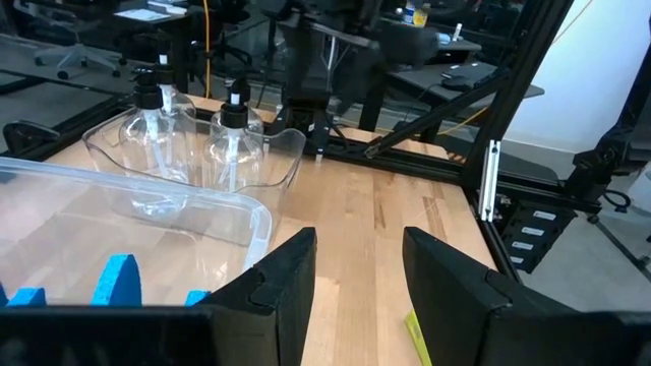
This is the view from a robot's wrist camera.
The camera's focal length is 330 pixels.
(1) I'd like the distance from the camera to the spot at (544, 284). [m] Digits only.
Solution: 1.593
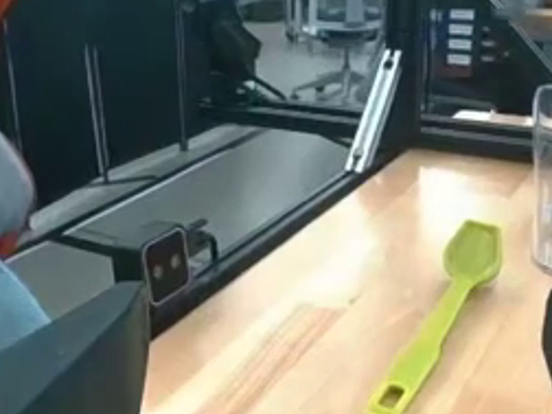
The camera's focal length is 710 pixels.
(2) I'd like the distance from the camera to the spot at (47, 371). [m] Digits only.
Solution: 0.075
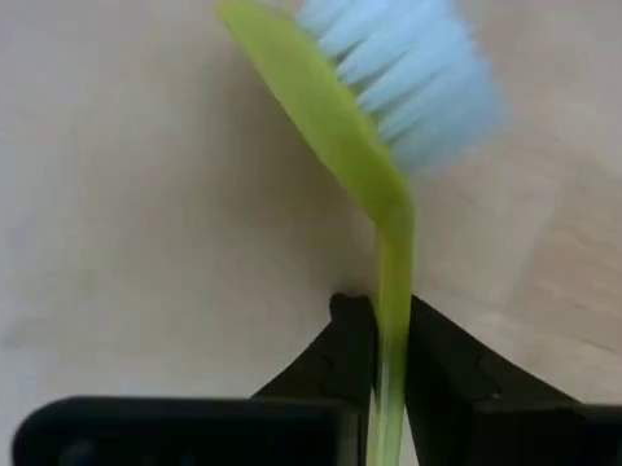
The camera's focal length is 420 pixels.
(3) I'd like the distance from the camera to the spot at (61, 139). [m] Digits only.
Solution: 0.092
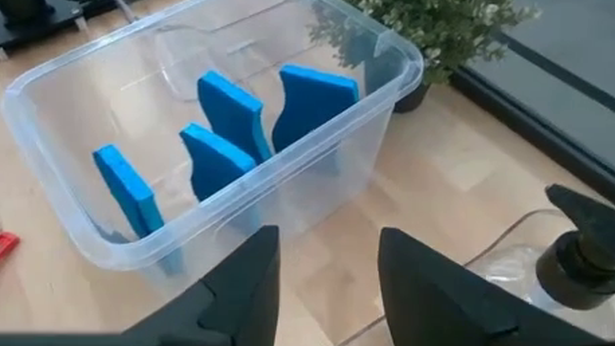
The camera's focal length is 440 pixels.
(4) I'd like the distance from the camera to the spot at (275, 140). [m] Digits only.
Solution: 0.415
